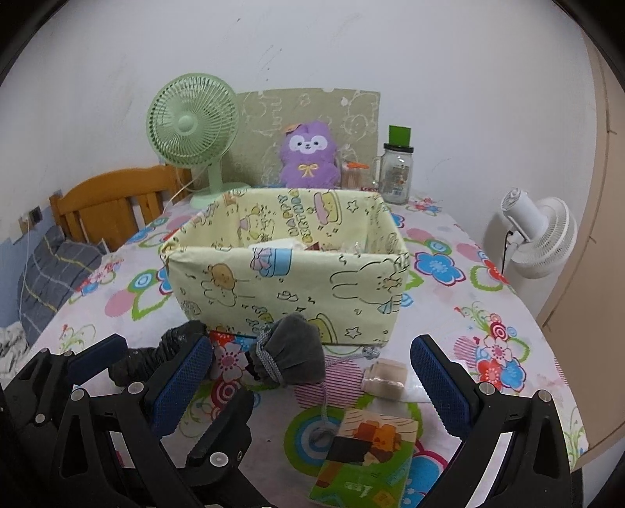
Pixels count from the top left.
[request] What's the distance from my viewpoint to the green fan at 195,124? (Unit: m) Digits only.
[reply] 0.381
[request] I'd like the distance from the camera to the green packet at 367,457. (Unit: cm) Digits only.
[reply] 10.9
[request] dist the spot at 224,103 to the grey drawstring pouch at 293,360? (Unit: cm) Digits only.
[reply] 47.8
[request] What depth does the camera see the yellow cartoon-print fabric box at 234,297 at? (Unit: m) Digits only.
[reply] 0.185
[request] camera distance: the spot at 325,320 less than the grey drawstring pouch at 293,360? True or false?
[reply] False.
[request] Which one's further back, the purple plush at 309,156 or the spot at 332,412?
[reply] purple plush at 309,156
